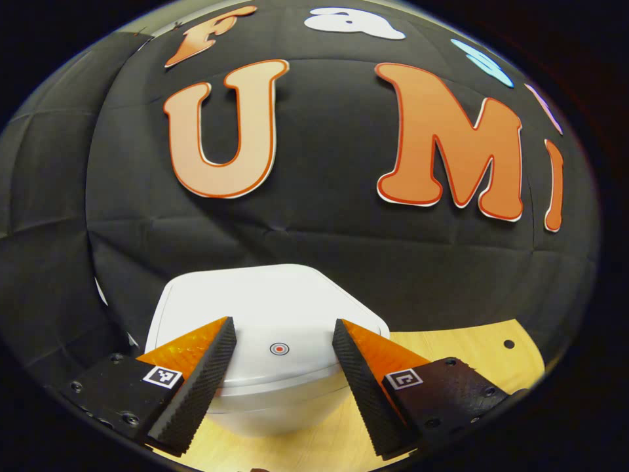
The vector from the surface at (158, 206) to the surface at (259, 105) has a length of 337 millimetres.
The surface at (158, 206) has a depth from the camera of 381 millimetres.
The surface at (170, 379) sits 52 millimetres from the camera.
